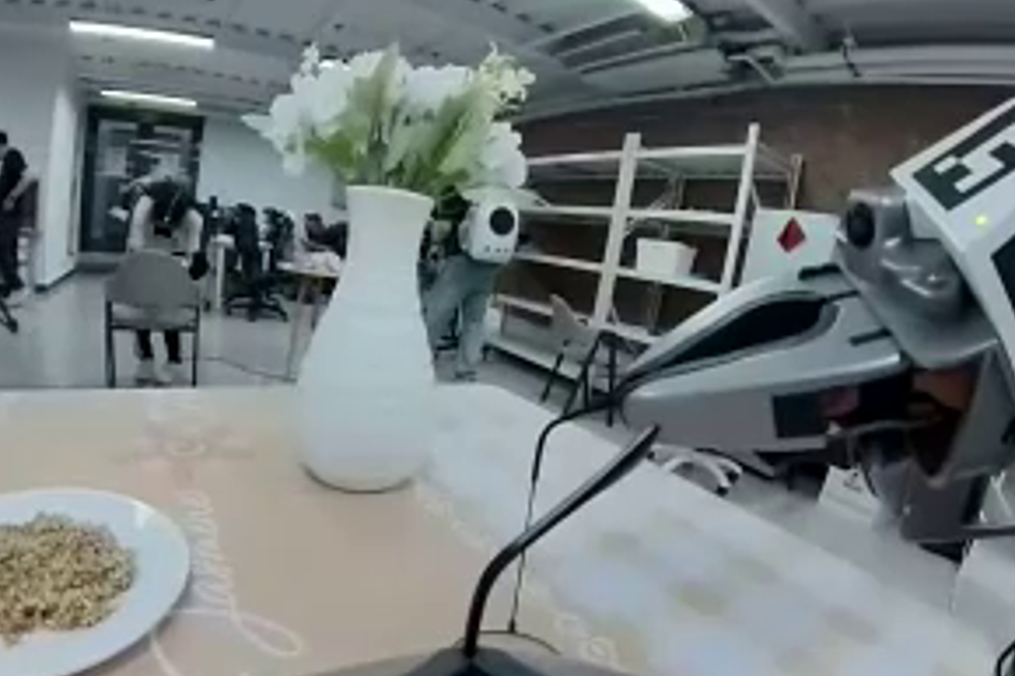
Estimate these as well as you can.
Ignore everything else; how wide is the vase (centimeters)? 7.4
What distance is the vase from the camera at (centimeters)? 33.4
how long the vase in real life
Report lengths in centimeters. 19.8
